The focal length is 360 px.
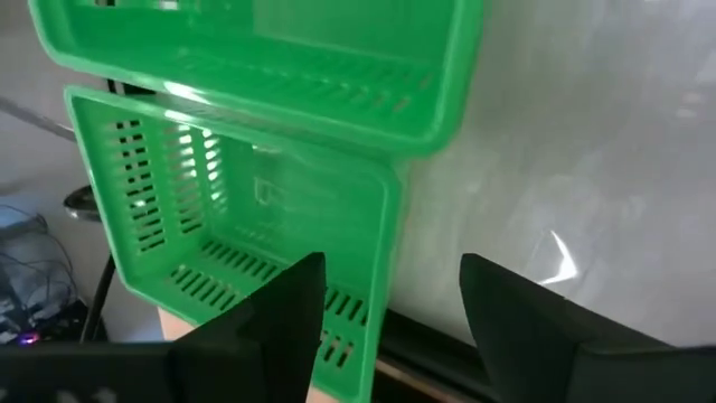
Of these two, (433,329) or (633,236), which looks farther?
(433,329)

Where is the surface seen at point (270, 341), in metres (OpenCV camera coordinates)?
(-0.015, 0.023, 0.060)

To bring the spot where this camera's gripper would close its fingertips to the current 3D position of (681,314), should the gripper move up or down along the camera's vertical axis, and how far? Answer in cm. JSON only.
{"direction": "down", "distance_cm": 2.6}

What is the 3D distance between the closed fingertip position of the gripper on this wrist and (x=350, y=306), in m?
0.113

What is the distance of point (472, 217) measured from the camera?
0.169m

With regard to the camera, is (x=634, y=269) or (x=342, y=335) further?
(x=342, y=335)

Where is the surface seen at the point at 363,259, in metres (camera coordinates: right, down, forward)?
(0.001, 0.030, 0.204)

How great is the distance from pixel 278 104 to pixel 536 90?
3.77 inches

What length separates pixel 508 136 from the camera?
0.147 metres

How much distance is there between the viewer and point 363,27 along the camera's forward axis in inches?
5.91

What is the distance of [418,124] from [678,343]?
15.2 cm

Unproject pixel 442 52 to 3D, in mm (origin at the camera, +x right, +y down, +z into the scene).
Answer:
(31, -59, 140)

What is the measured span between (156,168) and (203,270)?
7.0cm

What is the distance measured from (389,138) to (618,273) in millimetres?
123

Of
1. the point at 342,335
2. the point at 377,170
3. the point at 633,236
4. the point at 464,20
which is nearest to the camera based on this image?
the point at 464,20

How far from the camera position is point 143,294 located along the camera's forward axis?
211mm

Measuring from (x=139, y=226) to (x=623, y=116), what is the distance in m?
0.236

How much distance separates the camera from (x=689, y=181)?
128 mm

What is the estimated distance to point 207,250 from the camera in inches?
9.58

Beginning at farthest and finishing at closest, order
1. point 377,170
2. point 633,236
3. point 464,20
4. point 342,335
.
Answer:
point 342,335, point 633,236, point 377,170, point 464,20

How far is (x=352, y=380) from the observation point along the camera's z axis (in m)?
0.180

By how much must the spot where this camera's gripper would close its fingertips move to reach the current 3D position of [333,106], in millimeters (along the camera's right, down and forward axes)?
(-18, -49, 2)

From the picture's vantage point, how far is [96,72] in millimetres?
135

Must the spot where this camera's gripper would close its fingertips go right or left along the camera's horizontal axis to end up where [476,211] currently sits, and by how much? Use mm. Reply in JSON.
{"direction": "right", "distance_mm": 43}

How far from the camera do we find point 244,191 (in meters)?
0.222

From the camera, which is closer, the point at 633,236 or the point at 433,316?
the point at 633,236

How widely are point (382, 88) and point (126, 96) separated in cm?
11.0
